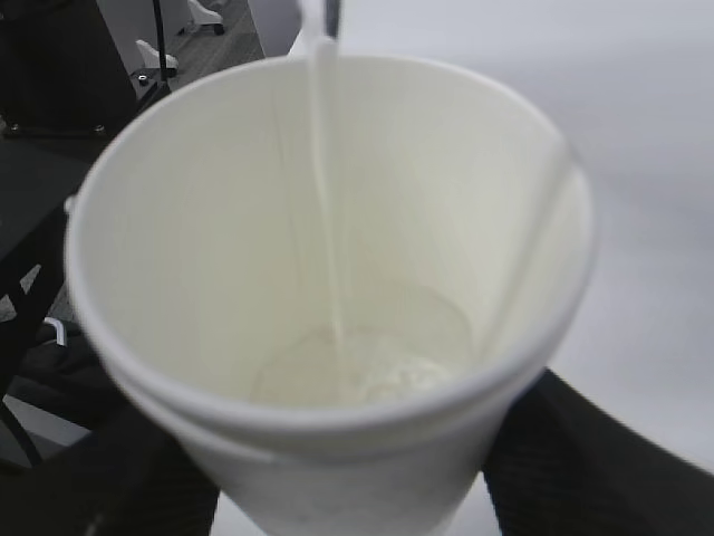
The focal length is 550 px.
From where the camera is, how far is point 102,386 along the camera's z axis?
2.828 feet

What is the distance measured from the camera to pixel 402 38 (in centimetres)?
55.6

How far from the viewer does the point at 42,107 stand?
403 millimetres

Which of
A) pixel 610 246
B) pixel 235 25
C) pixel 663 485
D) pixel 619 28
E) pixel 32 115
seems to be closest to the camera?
pixel 663 485

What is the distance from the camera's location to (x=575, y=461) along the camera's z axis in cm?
7.5

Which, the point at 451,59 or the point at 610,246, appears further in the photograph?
the point at 451,59

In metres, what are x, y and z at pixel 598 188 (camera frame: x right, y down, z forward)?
(0.152, -0.038, 0.350)

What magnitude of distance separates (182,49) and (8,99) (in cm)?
236.6

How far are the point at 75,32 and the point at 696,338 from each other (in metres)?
0.417

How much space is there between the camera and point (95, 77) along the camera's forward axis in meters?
0.400

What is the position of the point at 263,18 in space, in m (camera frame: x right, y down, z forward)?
(-0.139, -0.334, 0.802)

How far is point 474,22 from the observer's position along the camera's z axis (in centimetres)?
56.1

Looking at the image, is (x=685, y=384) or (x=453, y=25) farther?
(x=453, y=25)

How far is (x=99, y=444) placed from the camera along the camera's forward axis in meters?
0.077

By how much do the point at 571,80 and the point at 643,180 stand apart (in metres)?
0.140

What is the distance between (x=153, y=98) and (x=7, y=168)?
124 mm

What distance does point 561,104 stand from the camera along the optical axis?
1.400 feet
